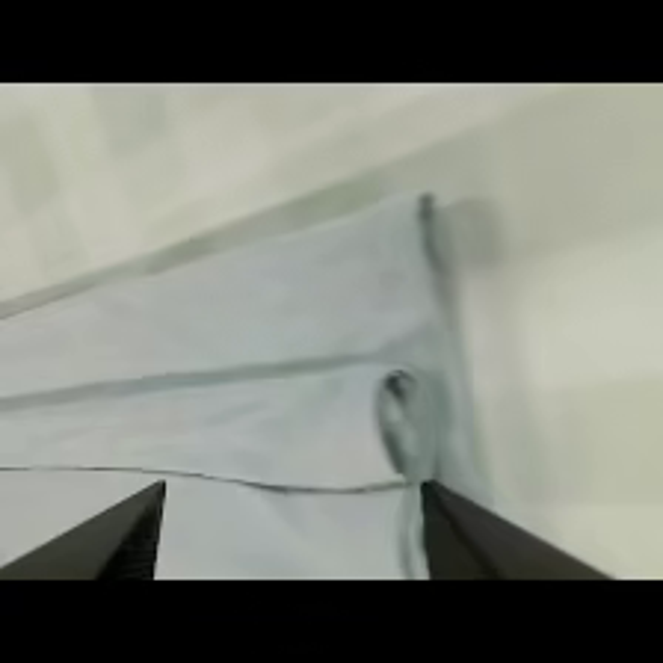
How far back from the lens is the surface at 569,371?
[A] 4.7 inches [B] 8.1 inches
[B] 8.1 inches
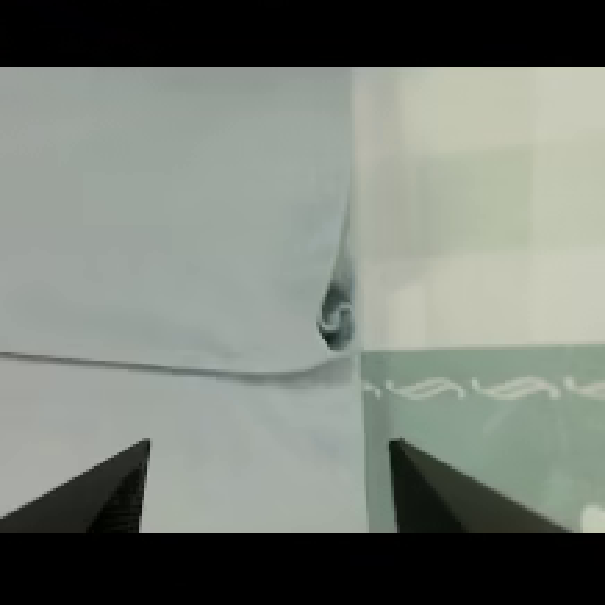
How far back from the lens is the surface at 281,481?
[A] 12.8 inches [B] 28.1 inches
[A] 12.8 inches
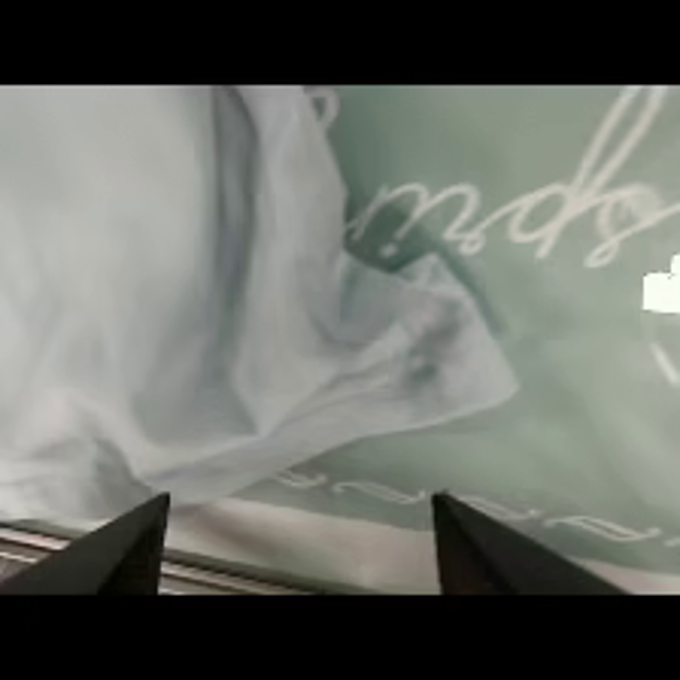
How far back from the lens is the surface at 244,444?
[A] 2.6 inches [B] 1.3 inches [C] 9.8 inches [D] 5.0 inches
[C] 9.8 inches
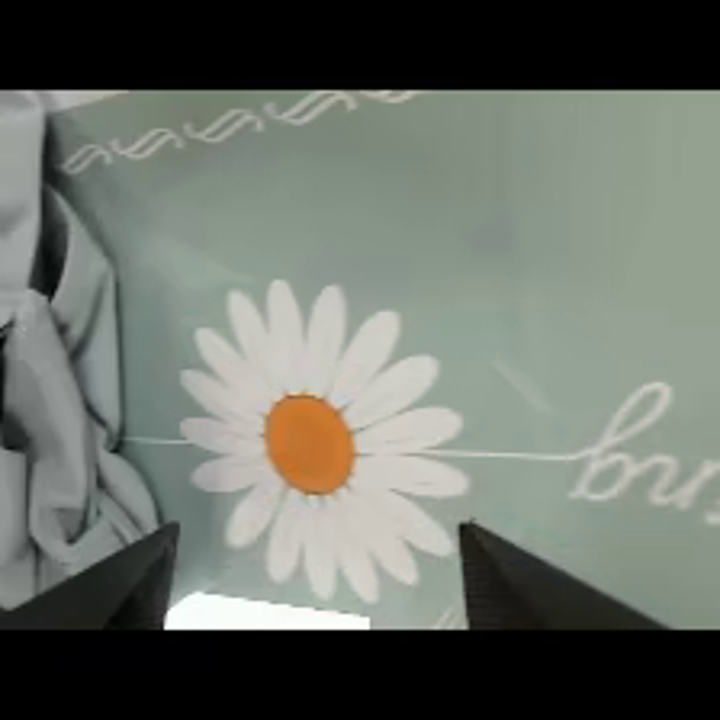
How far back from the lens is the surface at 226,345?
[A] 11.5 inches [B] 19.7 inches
[A] 11.5 inches
